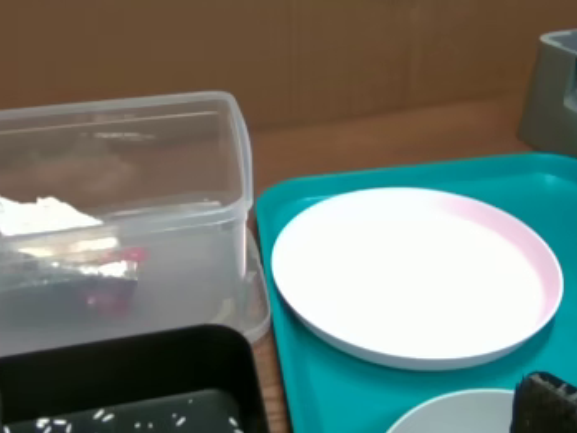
<question>How much lateral travel brings the tool tip in line with the plate @ 416,276?</question>
<answer>0.109 m right</answer>
<question>How far forward, along the gripper's axis, is the plate @ 416,276 from the tips of the jaws?</question>
<answer>0.241 m</answer>
